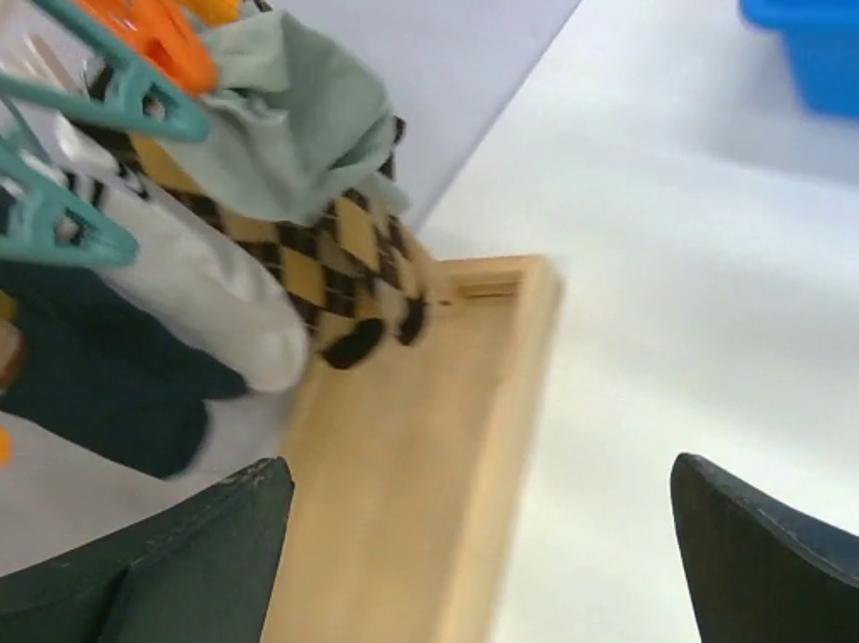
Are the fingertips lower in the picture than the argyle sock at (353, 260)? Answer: Yes.
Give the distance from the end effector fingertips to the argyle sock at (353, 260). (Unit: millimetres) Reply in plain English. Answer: Distance from the fingertips to the argyle sock at (353, 260): 384 millimeters.
